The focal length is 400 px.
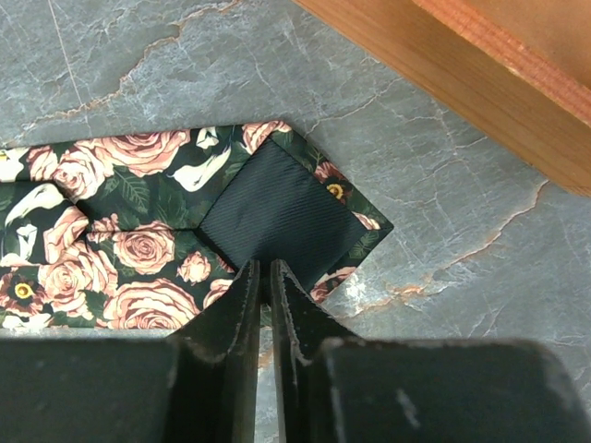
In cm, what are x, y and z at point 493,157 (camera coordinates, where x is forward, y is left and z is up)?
(15.0, -7.2, 2.3)

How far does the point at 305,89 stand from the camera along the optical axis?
0.15 meters

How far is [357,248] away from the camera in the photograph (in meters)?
0.15

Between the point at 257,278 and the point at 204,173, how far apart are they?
0.04 meters

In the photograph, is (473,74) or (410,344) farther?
(473,74)

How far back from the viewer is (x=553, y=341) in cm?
15.9

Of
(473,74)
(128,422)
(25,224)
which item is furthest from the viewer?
(25,224)

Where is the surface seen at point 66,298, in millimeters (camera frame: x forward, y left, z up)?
(149, 89, -30)

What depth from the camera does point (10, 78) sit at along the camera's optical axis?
144mm

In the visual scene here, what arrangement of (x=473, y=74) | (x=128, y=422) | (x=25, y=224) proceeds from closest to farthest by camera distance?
(x=128, y=422) < (x=473, y=74) < (x=25, y=224)

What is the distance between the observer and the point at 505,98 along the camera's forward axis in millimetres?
114

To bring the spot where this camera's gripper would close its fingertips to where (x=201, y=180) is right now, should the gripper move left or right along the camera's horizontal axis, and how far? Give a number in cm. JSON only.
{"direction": "left", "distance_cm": 2.3}

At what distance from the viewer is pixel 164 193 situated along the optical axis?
0.15 m

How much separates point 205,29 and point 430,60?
0.08 meters

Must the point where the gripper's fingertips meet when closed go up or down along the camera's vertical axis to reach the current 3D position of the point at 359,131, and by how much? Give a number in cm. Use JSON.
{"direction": "up", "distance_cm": 5.0}

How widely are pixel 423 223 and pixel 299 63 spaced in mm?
75

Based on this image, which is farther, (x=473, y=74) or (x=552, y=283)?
(x=552, y=283)

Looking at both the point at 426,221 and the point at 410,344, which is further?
the point at 426,221

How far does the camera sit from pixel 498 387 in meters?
0.03

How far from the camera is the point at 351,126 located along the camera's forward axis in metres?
0.15

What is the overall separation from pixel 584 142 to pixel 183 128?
12.5cm

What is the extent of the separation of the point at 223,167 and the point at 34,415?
0.12 m

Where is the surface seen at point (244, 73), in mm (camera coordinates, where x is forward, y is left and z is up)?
(145, 19, 54)

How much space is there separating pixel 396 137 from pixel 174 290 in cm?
10.1

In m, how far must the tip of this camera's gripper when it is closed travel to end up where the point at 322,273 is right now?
0.02

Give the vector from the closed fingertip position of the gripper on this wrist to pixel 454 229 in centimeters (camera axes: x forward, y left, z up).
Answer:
(0.4, -7.1, 1.4)

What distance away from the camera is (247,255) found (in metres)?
0.15
